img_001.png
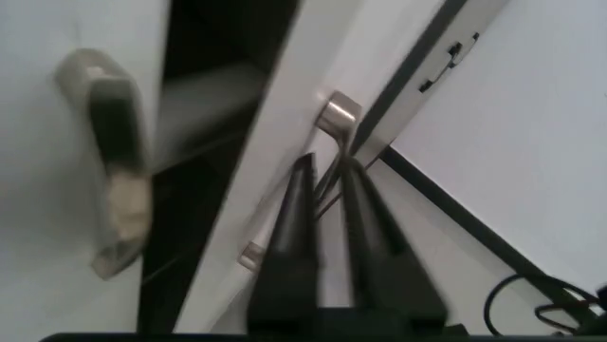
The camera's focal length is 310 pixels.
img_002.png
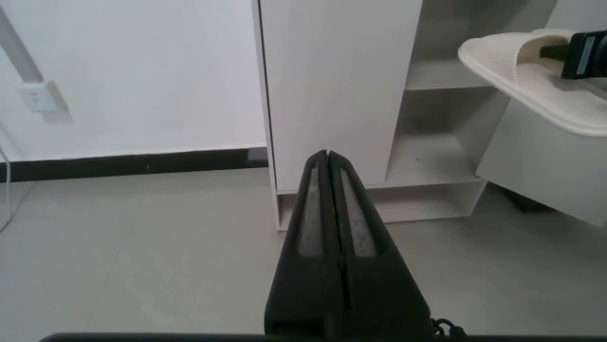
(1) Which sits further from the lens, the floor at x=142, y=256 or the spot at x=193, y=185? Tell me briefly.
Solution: I think the spot at x=193, y=185.
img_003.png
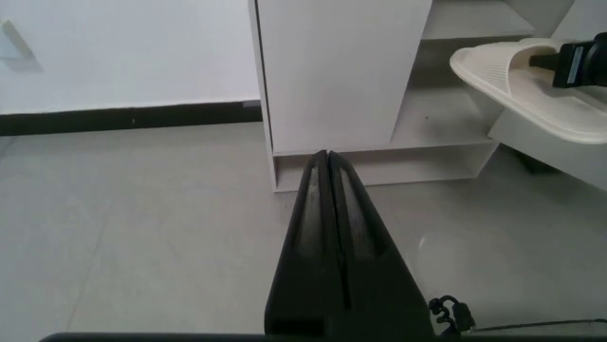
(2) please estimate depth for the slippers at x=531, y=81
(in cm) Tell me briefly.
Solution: The camera is 38.3 centimetres from the slippers at x=531, y=81.
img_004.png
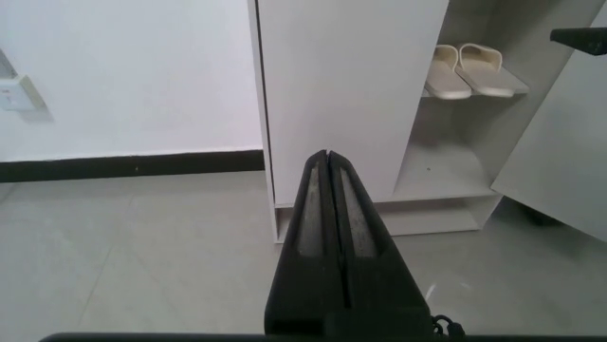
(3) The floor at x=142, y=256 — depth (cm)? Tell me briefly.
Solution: Close to 74.3 centimetres.
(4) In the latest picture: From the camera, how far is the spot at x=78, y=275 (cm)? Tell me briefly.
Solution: Maybe 70.7 centimetres.
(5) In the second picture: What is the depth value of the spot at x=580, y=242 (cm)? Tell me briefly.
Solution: The spot at x=580, y=242 sits about 81.9 centimetres away.
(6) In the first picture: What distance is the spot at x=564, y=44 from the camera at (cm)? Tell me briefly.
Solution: The depth is 65.6 centimetres.
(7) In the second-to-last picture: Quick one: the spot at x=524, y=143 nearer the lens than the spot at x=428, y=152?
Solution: Yes.
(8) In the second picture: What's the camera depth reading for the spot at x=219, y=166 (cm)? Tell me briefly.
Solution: Somewhere near 99.4 centimetres.
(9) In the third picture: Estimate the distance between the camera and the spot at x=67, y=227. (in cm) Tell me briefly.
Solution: I'd estimate 72.6 centimetres.
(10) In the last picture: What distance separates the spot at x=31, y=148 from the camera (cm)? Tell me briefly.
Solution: Roughly 84.0 centimetres from the viewpoint.
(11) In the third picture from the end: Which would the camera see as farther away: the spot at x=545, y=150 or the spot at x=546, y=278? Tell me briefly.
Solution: The spot at x=546, y=278 is the more distant one.
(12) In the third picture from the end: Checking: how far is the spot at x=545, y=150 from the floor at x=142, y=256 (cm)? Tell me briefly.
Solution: 95.8 centimetres
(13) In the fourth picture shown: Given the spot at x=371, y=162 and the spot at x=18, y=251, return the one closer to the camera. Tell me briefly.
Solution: The spot at x=371, y=162 sits closer.
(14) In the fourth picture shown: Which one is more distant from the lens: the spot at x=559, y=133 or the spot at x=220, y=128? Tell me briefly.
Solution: That's the spot at x=220, y=128.
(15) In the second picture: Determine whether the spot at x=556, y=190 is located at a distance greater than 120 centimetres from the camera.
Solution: No.
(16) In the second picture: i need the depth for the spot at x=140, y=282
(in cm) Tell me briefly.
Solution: Somewhere near 72.6 centimetres.
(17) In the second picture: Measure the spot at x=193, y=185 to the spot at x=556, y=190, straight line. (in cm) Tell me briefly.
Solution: Best guess: 93.3 centimetres.
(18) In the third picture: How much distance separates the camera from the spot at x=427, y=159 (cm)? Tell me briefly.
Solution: Maybe 83.4 centimetres.
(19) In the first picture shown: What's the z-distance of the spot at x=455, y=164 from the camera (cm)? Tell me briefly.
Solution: 87.3 centimetres.
